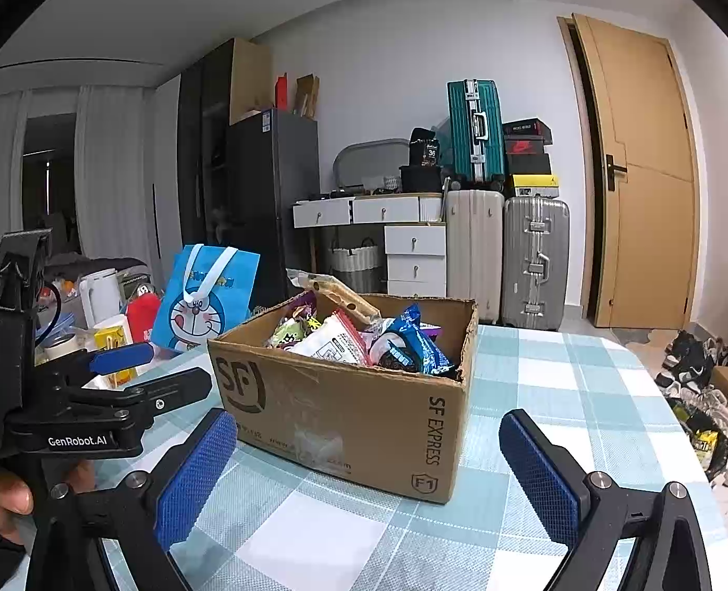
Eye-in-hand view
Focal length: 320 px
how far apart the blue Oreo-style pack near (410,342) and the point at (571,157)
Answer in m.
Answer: 2.124 m.
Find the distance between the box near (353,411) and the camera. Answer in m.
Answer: 0.190 m.
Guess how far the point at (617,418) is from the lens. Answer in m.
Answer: 0.238 m.
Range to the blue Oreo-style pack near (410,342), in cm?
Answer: 22.3 cm.
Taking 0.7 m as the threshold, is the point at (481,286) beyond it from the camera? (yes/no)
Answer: Yes.
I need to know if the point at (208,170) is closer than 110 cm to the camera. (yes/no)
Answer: No.
